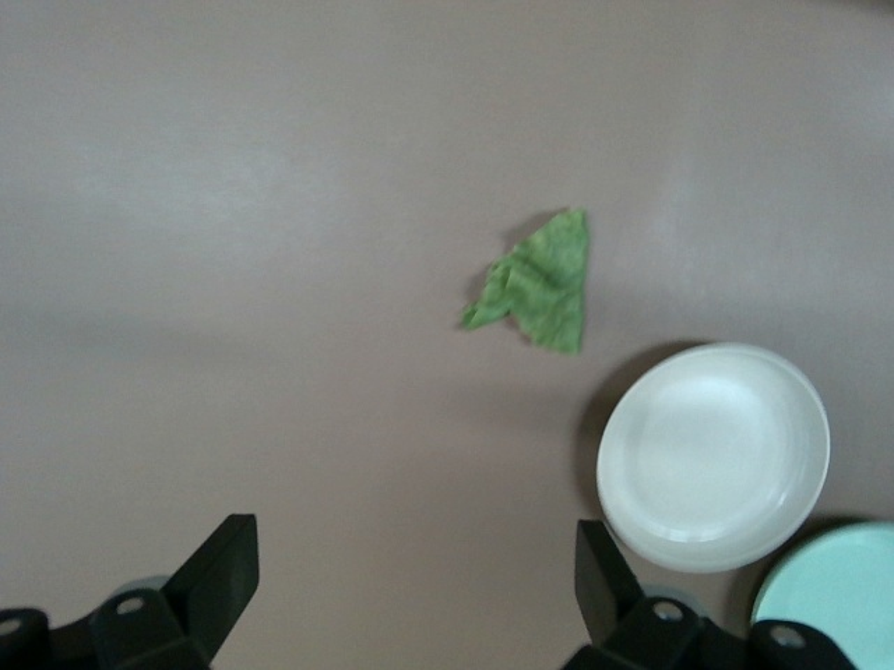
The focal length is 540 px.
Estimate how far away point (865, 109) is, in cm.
43.2
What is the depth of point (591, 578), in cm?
13.1
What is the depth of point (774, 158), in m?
0.436
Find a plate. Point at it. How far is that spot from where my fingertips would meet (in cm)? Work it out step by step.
Where the fingertips would meet: at (417, 545), depth ≈ 16.4 cm
Plate: at (713, 464), depth ≈ 46.6 cm
Forward = object depth - fingertip depth = 46.6 - 16.4 = 30.2 cm
Right of the fingertips ≈ 23.7 cm
Down from the fingertips ≈ 4.4 cm
Total distance = √(forward² + right² + down²) = √(30.2² + 23.7² + 4.4²) = 38.6 cm
